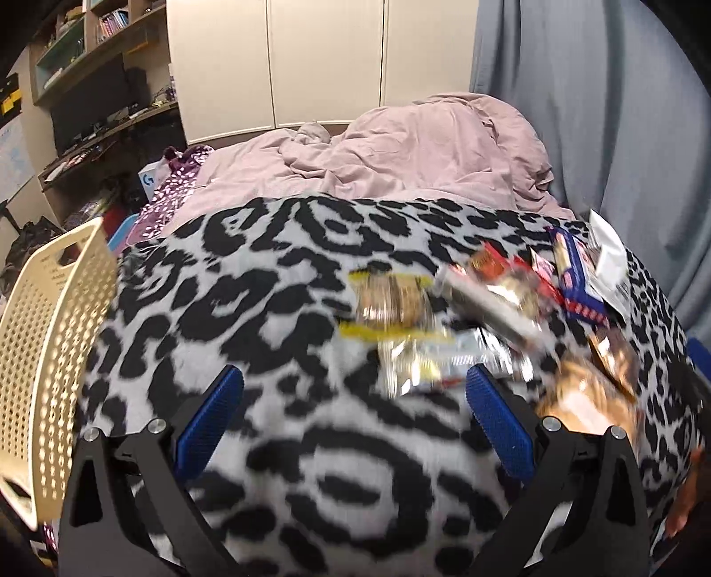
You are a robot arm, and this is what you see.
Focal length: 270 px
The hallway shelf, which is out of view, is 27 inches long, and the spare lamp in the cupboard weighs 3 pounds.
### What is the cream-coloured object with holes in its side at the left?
It is a plastic basket.

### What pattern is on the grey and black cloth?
Leopard-style spots

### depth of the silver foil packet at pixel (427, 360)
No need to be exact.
0.15 metres

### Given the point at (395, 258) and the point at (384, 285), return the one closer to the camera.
The point at (384, 285)

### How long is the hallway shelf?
27 inches

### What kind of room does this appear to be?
A bedroom

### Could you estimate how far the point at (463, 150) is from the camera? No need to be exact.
0.60 metres

